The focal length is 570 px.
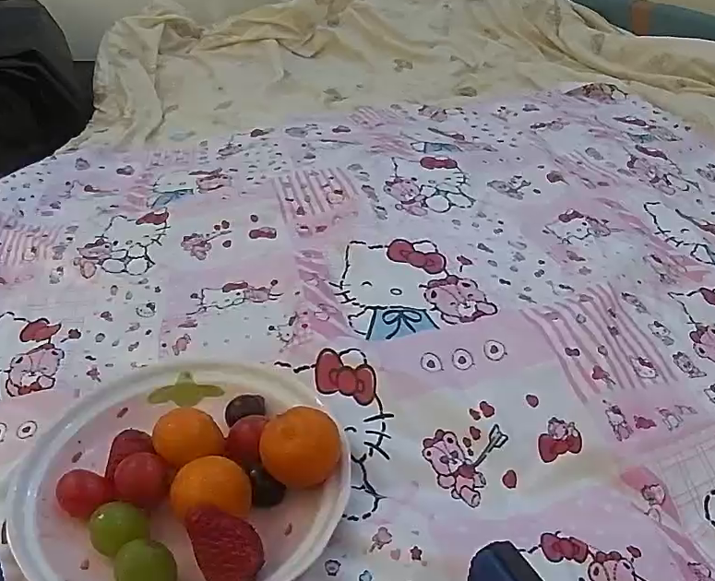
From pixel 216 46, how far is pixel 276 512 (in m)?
1.333

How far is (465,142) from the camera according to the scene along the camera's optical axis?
28.06 inches

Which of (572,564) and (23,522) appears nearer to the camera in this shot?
(572,564)

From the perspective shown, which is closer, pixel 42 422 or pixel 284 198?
pixel 42 422

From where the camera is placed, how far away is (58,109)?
1.087m

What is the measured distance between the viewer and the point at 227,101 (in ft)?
3.723

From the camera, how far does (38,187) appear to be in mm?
645

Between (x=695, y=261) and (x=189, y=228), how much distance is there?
19.39 inches

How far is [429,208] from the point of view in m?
0.553

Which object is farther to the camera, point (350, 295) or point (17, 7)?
point (17, 7)

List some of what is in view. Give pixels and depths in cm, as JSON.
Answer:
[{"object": "cream blanket", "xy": [443, 21], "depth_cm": 133.7}]

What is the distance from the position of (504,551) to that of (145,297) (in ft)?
1.410

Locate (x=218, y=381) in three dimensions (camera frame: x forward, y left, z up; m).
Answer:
(0.362, 0.091, -0.059)

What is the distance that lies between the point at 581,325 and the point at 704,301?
0.128m

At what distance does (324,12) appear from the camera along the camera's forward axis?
1.364m

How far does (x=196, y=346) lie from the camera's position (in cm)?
39.5

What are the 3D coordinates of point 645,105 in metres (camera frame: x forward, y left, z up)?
(0.819, -0.483, 0.315)

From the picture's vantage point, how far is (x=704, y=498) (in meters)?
0.257
